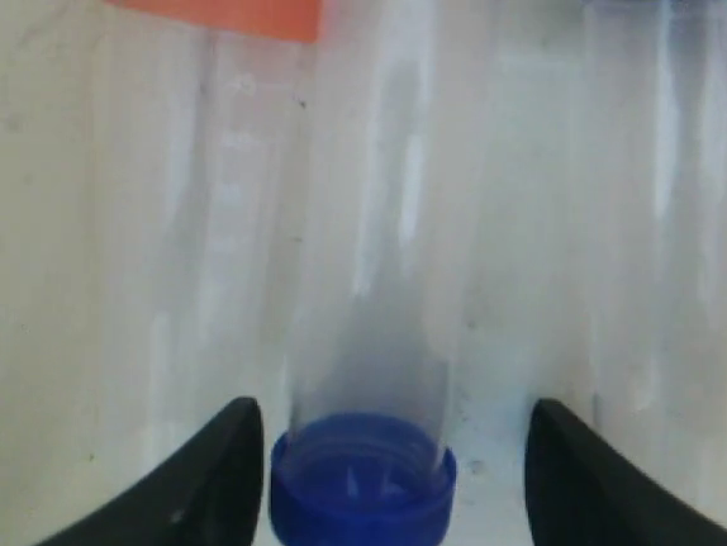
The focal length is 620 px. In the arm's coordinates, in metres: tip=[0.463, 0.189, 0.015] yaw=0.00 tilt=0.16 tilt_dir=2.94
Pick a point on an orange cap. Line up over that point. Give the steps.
Orange cap: at (285, 19)
Going straight down, the gripper lands at: (400, 444)
Offset right in the picture ≈ -0.024 m
Offset up in the picture ≈ 0.075 m
Picture right, in the arm's axes = (cos(yaw), sin(yaw)) = (cos(0.00), sin(0.00)) = (1.000, 0.000)
Picture up, in the arm's axes = (-sin(yaw), cos(yaw)) = (0.000, 1.000)
Move = offset right · picture right + offset up · picture up = -0.024 · (1.000, 0.000) + 0.075 · (0.000, 1.000) = (-0.024, 0.075) m
Goal = tip + move = (0.463, 0.189) + (-0.024, 0.075) = (0.439, 0.264) m
Length of the move = √((-0.024)² + 0.075²) = 0.079 m
Lined up before moving (within 0.02 m)? 0.079 ≥ 0.02, so no
